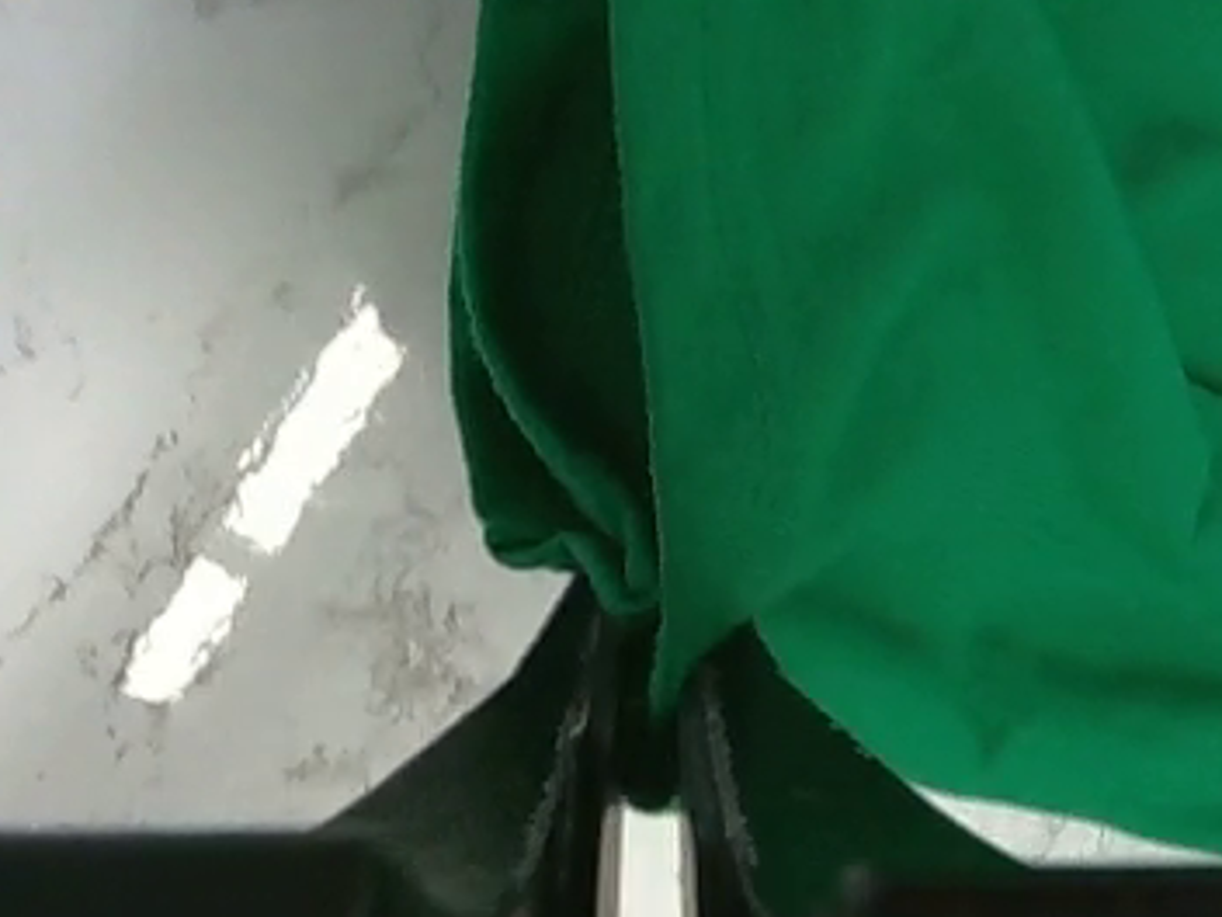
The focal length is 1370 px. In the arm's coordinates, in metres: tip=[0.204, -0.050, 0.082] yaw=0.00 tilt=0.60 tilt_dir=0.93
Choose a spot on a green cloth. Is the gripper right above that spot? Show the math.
Green cloth: pixel (1109, 196)
Spot straight below the gripper: (470, 366)
Error right in the picture ≈ 0.108 m
Error up in the picture ≈ 0.020 m
Picture right, in the arm's axes = (cos(yaw), sin(yaw)) = (cos(0.00), sin(0.00)) = (1.000, 0.000)
Picture up, in the arm's axes = (-sin(yaw), cos(yaw)) = (0.000, 1.000)
Move = error right × picture right + error up × picture up = 0.108 × (1.000, 0.000) + 0.020 × (0.000, 1.000) = (0.108, 0.020) m
Goal = tip + move = (0.204, -0.050) + (0.108, 0.020) = (0.312, -0.030) m
Distance to move = √(0.108² + 0.020²) = 0.110 m
Lined up (within 0.02 m)? 0.110 ≥ 0.02, so no
